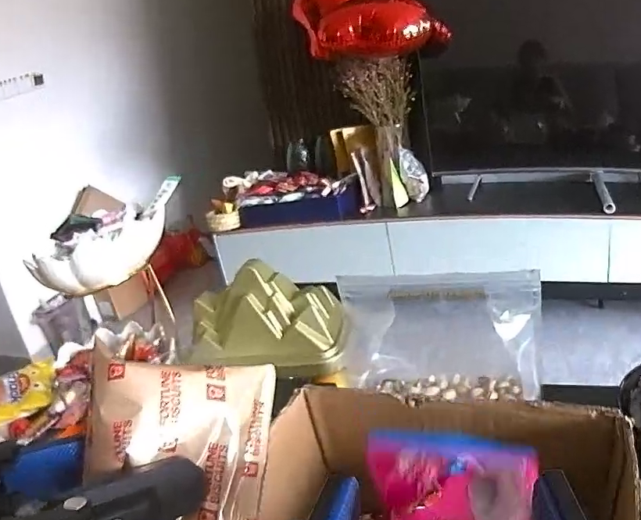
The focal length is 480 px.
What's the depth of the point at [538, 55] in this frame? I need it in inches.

~51 inches

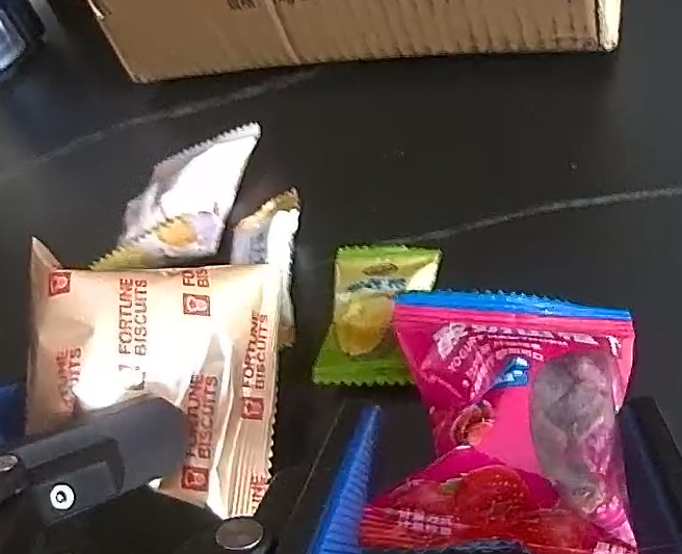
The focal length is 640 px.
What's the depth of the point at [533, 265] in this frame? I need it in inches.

~7 inches

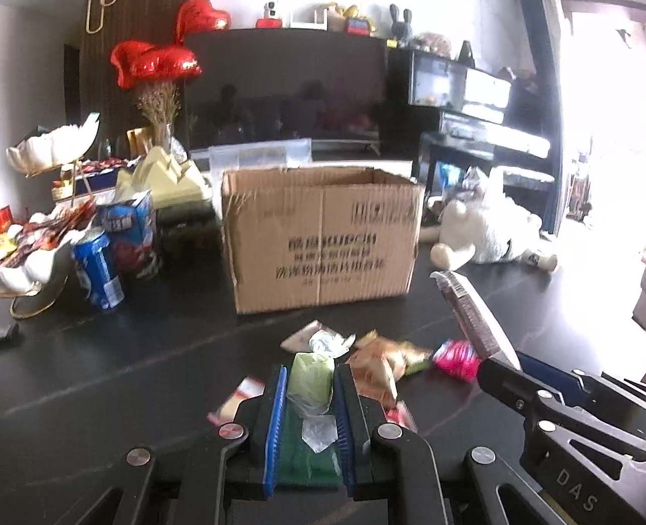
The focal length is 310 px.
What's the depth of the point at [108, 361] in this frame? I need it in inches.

~11 inches

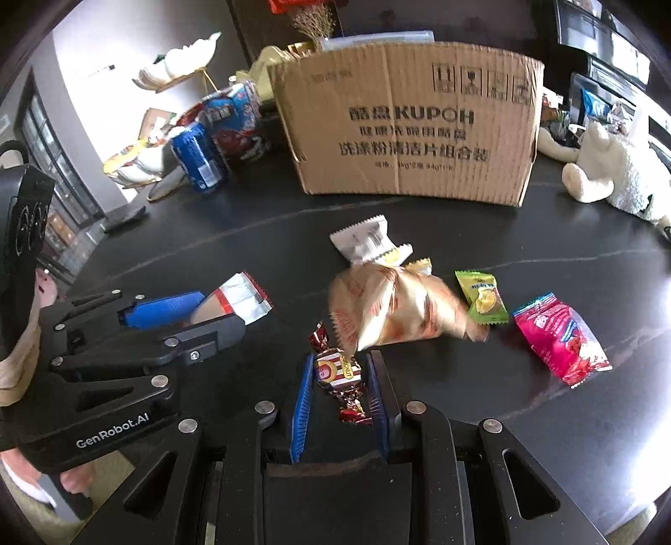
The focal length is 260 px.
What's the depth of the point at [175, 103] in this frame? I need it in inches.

~66 inches

